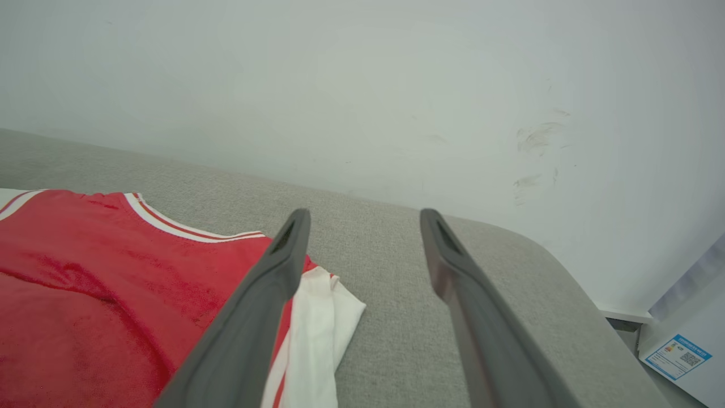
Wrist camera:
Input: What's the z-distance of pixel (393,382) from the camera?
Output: 18.7 cm
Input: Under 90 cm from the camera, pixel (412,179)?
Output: yes
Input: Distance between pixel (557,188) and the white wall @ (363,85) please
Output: 45.6 cm
